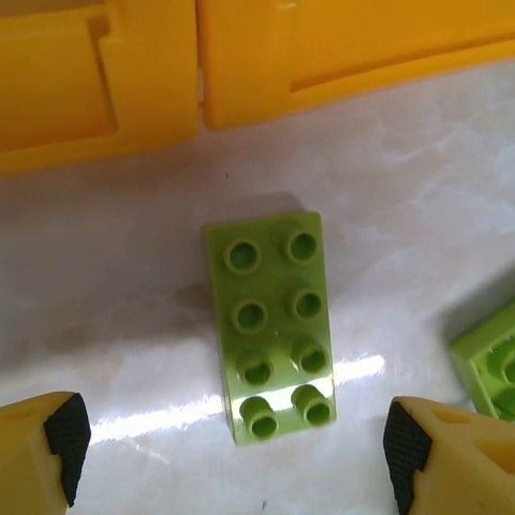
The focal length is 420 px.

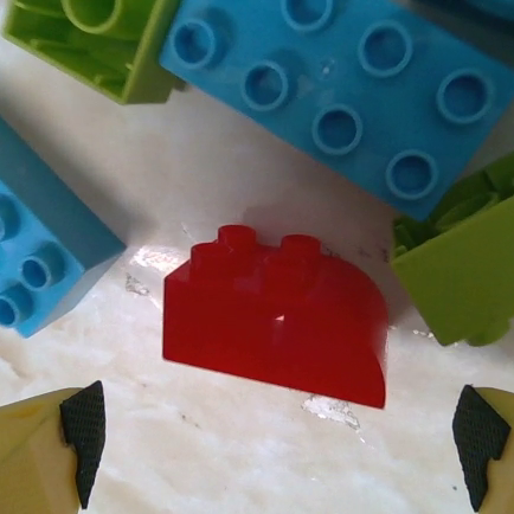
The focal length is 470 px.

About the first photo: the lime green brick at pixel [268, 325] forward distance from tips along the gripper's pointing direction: 3 centimeters
